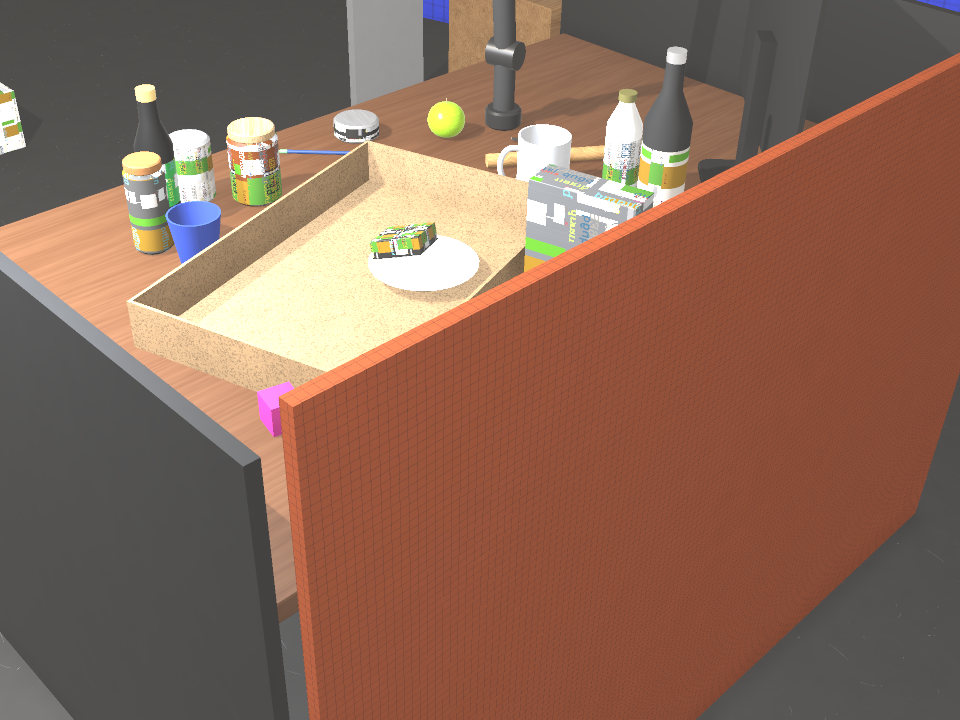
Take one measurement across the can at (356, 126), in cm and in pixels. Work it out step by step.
True span ≈ 8.1 cm
Endpoints: (334, 126), (378, 126)
Apparent span = 378 − 334 = 44 px
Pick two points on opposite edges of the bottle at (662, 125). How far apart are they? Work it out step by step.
True span ≈ 7.4 cm
Endpoints: (644, 124), (691, 129)
Apparent span = √((691 − 644)² + (129 − 124)²) = 47 px
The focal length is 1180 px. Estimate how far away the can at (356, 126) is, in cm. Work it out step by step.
Depth = focal length × true span / apparent span = 1180 × 8.1 / 44 = 217.2 cm
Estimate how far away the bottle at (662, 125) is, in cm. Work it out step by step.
Depth = focal length × true span / apparent span = 1180 × 7.4 / 47 = 185.8 cm
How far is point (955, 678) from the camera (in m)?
2.18
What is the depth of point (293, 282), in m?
1.78
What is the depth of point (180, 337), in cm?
158.1
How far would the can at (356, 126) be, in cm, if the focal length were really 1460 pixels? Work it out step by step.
Depth = focal length × true span / apparent span = 1460 × 8.1 / 44 = 268.8 cm
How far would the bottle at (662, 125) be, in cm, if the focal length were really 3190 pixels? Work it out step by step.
Depth = focal length × true span / apparent span = 3190 × 7.4 / 47 = 502.3 cm
